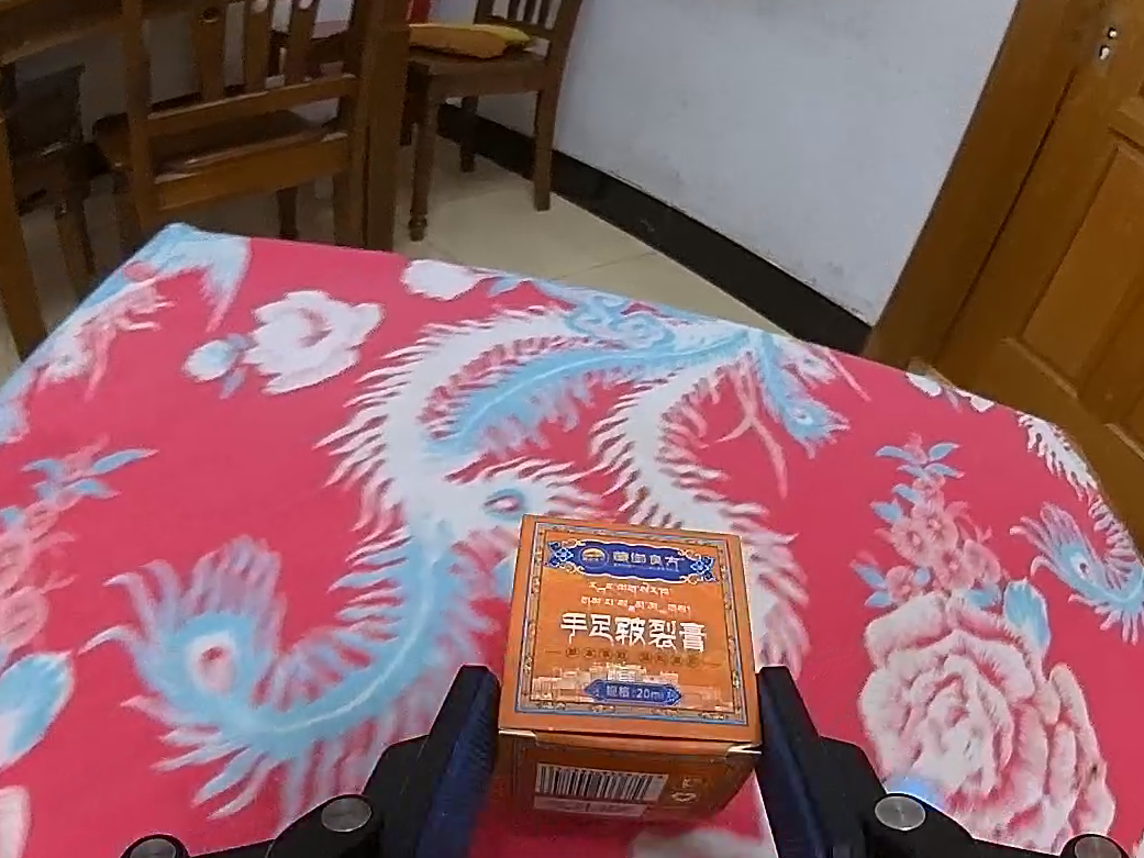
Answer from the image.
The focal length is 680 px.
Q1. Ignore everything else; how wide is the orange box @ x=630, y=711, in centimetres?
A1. The orange box @ x=630, y=711: about 4.3 cm.

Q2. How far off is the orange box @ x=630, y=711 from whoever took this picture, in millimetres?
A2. Looks like 108 mm.

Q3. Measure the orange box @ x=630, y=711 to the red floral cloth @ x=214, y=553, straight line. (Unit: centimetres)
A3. Straight line: 15.0 cm.

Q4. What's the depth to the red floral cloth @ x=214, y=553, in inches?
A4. 7.2 in.

